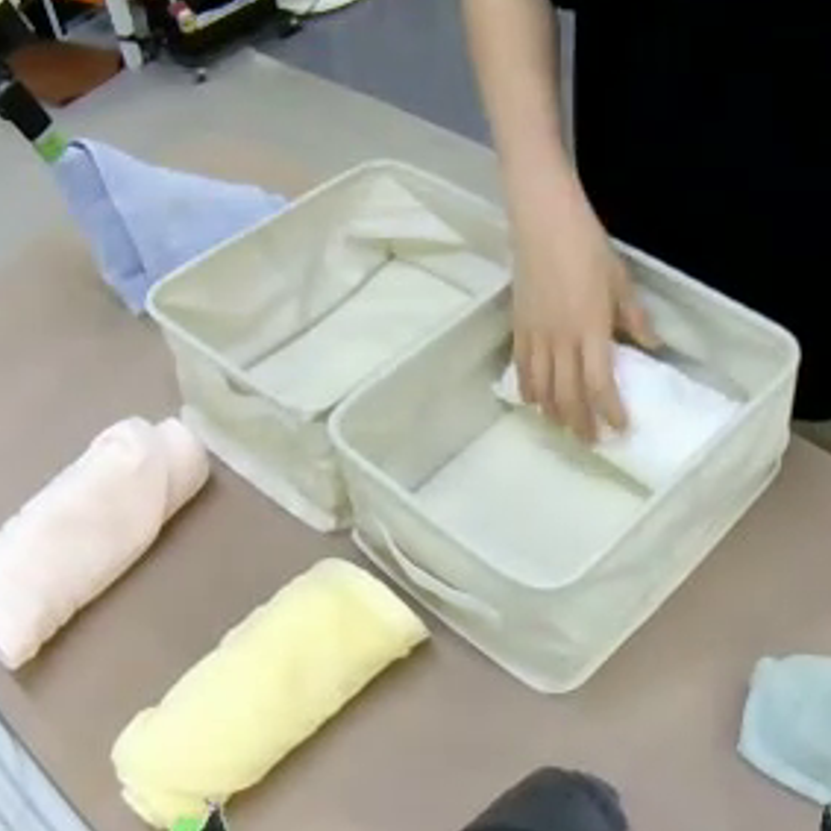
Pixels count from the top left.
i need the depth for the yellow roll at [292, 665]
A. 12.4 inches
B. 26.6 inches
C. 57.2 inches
B

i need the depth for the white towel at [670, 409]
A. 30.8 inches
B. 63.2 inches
A

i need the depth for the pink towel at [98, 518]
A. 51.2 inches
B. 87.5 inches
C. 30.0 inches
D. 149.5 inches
C

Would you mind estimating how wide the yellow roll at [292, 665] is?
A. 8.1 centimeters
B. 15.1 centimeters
A

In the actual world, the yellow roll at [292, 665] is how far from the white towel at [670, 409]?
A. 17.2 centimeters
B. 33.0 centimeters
B

